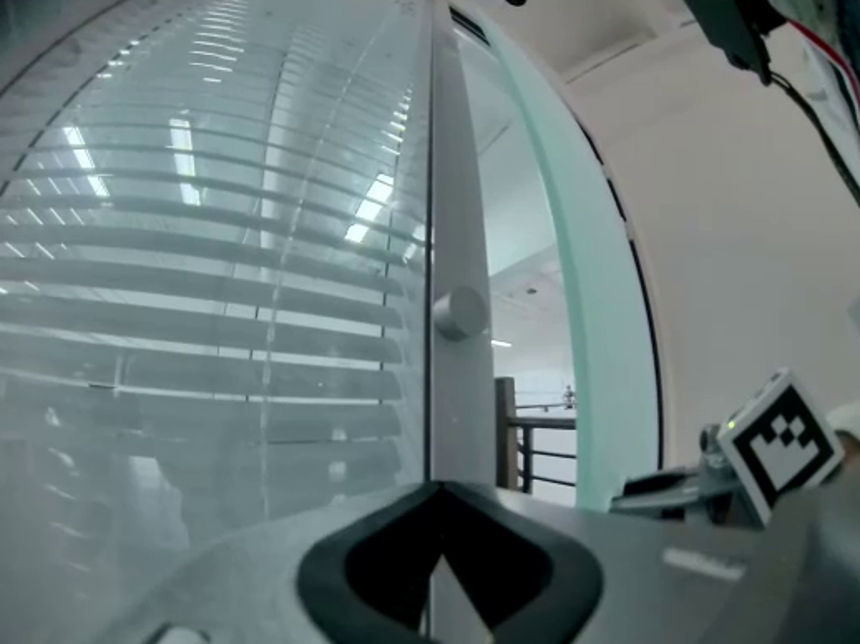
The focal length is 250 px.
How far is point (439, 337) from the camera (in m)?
0.140
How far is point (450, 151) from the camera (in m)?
0.159
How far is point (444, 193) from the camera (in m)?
0.153
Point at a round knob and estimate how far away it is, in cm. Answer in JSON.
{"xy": [459, 312], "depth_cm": 13.4}
